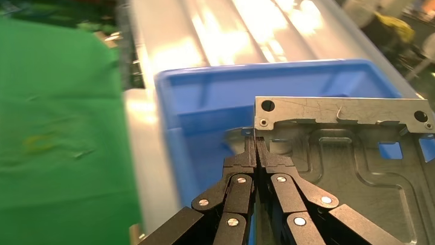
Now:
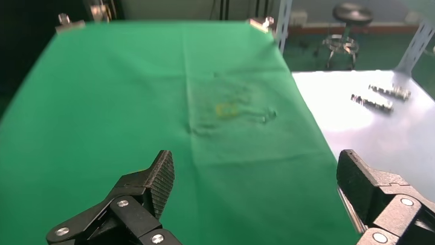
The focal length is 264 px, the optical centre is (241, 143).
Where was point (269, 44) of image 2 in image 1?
[109, 65]
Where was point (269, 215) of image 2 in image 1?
out of view
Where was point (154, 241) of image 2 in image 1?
on the gripper
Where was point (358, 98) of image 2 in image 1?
hidden
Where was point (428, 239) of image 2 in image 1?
on the gripper
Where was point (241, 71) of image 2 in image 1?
[69, 96]
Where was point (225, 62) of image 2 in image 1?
[52, 83]
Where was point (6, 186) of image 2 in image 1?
out of view
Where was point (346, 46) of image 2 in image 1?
hidden
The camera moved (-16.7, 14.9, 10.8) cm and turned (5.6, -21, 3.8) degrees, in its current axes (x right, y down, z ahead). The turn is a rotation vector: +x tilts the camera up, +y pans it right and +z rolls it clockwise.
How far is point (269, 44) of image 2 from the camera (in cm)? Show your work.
In image 1: (109, 65)
Lens distortion: small
Corrected for the turn = (109, 65) rotated by (-5.6, 21, -3.8) degrees = (213, 104)
Disparity in y = 104 − 44 = 60 px
Pixels from centre = 104 − 143 = -39 px
Depth = (focal length × move down − pixels from centre × move ahead) / disparity = (264 × 14.9 − (-39) × 10.8) / 60 = (3933.6 − (-421.2)) / 60 = 4354.8 / 60 = 72.6 cm
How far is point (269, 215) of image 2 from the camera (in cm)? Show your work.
In image 1: out of view, so can't triangulate
Depth by eye ≈ 39.5 cm
